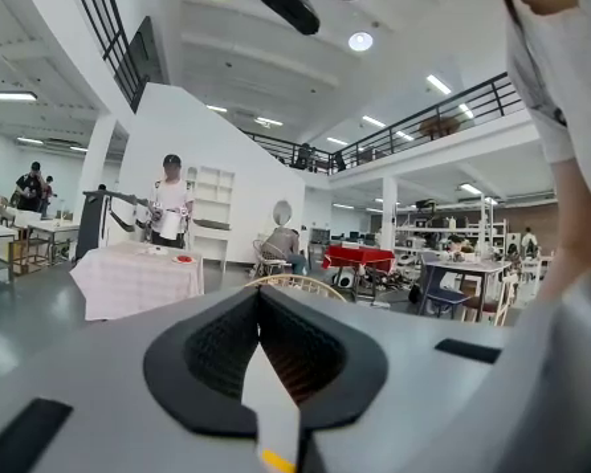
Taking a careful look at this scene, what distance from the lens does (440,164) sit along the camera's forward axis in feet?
11.055

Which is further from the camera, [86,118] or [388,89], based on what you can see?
[388,89]

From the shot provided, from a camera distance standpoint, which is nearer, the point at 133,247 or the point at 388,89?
the point at 133,247

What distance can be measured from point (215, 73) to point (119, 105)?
385.9 centimetres

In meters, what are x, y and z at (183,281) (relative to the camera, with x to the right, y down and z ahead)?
(-0.554, 0.250, 0.924)

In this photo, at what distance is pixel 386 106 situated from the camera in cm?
549.2

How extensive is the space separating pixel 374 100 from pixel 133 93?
20.827 feet

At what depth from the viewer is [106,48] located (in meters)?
1.175

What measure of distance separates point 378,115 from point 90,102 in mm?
7852

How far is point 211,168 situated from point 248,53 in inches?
146.15

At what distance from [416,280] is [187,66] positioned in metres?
8.165

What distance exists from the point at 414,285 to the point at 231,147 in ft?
14.007

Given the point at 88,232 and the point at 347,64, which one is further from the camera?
the point at 347,64

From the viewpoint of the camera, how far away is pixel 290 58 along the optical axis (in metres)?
4.209

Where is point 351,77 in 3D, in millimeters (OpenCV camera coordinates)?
(1903, -4606, 4802)

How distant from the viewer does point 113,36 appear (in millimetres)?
1163

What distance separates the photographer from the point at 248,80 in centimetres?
486.4

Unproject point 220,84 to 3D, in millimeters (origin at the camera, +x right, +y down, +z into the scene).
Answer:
(-2290, -4879, 4909)

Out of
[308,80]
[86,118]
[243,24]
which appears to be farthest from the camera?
[308,80]

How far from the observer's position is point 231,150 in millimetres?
3482

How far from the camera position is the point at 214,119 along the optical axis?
3.243 metres

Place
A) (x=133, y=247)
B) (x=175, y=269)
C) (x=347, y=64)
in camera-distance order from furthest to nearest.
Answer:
(x=347, y=64), (x=133, y=247), (x=175, y=269)

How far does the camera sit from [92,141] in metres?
1.733
